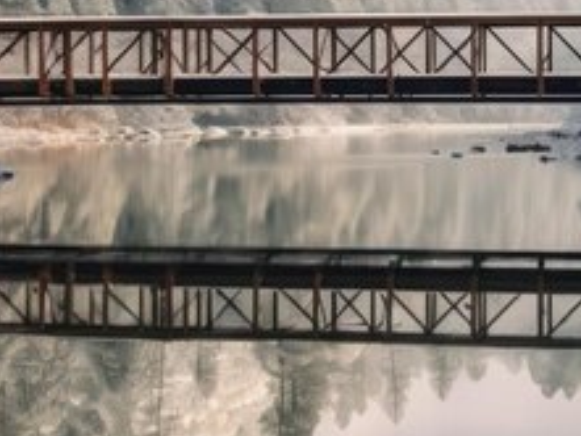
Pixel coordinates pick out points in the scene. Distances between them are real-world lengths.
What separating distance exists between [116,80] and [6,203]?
3.49m

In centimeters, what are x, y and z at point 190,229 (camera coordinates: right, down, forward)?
(-161, 19, 2297)

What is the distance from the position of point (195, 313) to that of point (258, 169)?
23354 mm

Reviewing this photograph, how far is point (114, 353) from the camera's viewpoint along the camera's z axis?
12548mm

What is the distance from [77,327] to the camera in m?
14.0

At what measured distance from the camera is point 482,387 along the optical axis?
1121 cm

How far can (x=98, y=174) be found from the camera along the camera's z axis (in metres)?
35.5

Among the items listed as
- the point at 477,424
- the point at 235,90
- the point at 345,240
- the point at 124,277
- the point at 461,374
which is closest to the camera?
the point at 477,424

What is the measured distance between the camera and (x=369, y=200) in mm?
28207

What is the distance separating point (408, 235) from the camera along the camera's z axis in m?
22.4

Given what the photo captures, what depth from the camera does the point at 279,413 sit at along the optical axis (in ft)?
33.2

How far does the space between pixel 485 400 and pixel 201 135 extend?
163ft

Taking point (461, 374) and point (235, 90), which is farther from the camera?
point (235, 90)

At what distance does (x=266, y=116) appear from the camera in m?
70.2

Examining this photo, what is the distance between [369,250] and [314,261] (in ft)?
4.51

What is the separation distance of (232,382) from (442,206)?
55.0 feet

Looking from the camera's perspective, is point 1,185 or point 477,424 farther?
point 1,185

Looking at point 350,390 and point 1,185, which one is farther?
point 1,185

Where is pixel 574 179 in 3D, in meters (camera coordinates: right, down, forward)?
(6.81, -0.91, 33.46)

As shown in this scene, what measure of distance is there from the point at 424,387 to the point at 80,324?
435cm

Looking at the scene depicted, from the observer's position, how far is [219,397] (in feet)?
34.6

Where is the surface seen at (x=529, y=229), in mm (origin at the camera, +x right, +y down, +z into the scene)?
(3965, 199, 23198)

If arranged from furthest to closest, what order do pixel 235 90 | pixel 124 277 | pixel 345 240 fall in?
pixel 235 90
pixel 345 240
pixel 124 277
